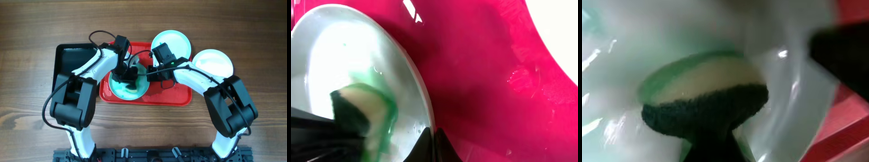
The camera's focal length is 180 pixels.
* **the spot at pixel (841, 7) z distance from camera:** 11 centimeters.
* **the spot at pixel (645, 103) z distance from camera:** 8 centimeters.
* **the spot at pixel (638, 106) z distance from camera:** 8 centimeters.
